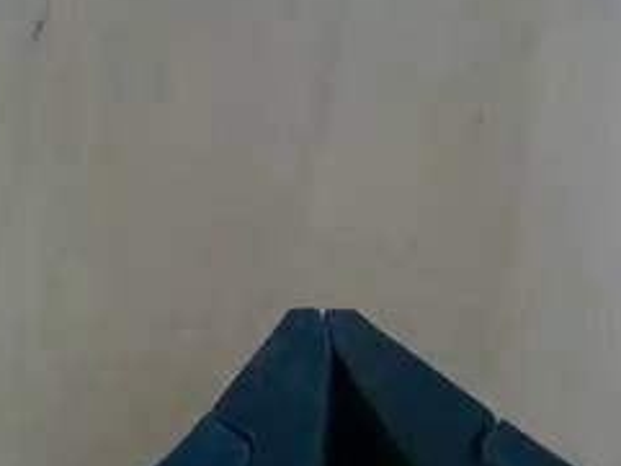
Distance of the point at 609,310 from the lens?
Around 19.7 cm
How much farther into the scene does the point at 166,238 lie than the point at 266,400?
Around 9.6 cm
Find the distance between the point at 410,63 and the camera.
Around 19.7 cm
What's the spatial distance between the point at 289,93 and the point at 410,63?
Around 3.1 cm
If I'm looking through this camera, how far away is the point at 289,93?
Around 18.8 cm
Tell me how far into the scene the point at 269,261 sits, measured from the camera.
Around 17.9 cm
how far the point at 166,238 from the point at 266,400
Around 10.1 cm
